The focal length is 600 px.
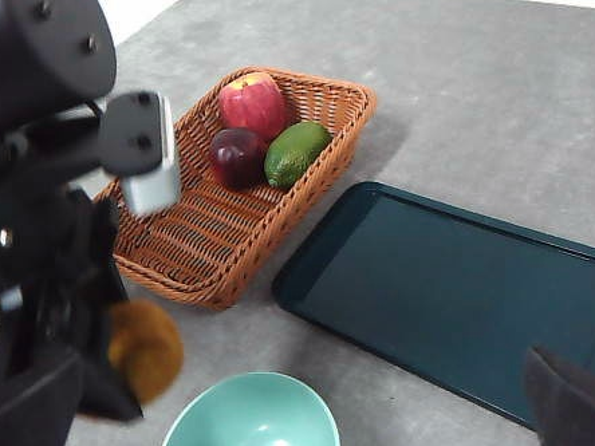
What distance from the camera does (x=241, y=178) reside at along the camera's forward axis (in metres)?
0.595

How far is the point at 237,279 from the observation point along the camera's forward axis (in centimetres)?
50.9

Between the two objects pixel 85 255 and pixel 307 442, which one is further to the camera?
pixel 307 442

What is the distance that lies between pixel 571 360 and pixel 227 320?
274 mm

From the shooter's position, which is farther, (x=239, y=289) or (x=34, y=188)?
(x=239, y=289)

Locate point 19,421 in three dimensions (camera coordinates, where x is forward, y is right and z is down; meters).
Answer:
(0.100, -0.046, 0.033)

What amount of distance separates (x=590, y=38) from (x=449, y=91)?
0.172 m

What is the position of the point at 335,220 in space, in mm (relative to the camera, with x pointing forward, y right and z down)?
(574, 36, -3)

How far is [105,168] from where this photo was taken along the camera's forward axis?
0.237 meters

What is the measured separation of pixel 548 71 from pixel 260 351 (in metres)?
0.439

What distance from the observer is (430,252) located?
0.524 meters

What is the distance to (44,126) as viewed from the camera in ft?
0.831

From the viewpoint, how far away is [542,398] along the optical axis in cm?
11.3

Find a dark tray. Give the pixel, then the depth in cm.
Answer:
(460, 295), 48.7 cm

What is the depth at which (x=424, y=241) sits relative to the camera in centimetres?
53.3

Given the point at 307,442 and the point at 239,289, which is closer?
the point at 307,442

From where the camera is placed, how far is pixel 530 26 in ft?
2.382

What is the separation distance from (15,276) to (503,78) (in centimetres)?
57.0
